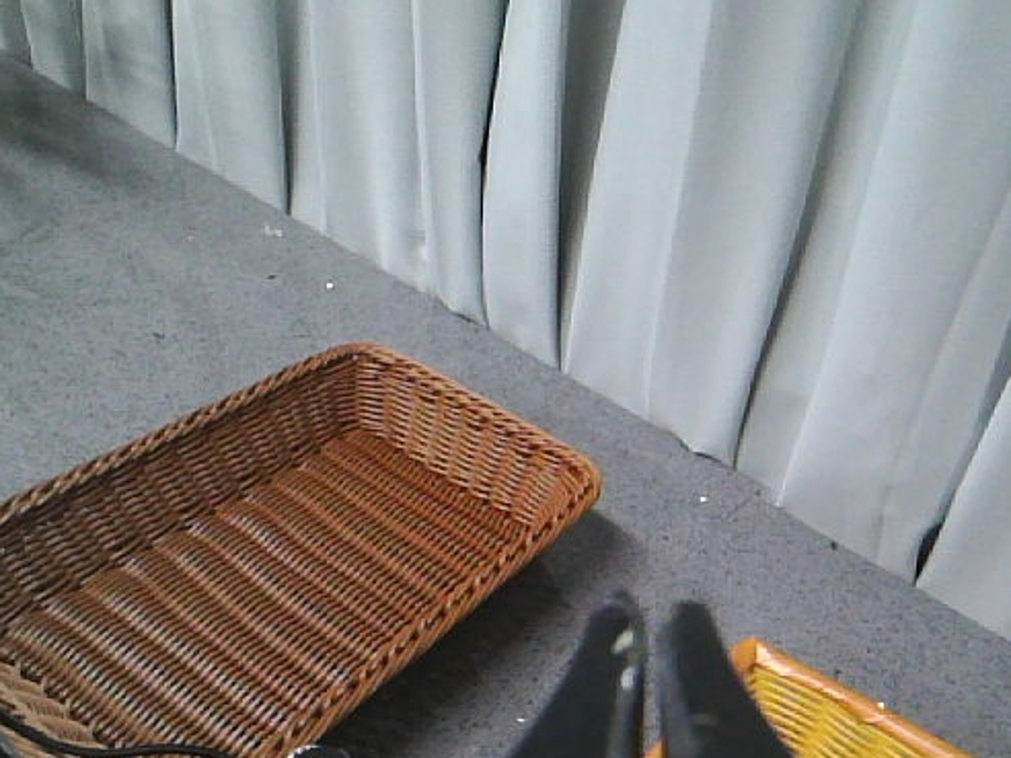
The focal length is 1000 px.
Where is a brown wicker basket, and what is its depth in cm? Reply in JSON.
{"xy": [220, 582], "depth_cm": 60.3}
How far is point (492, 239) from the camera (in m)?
0.82
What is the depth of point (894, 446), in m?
0.65
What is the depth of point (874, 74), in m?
0.61
